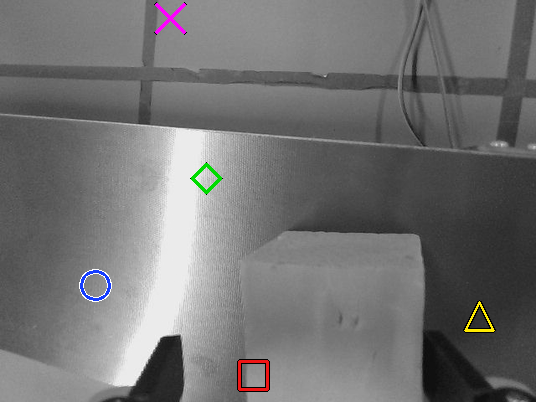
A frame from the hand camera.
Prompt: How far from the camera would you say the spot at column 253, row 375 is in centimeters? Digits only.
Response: 14.3

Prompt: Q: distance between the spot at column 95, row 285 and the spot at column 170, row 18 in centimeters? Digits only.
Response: 18.7

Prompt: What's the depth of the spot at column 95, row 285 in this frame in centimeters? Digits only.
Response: 22.1

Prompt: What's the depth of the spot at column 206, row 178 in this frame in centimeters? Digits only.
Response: 19.6

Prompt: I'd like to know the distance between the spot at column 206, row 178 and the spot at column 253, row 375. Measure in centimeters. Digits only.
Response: 9.6

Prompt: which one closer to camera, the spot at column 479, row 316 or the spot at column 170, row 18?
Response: spot at column 479, row 316

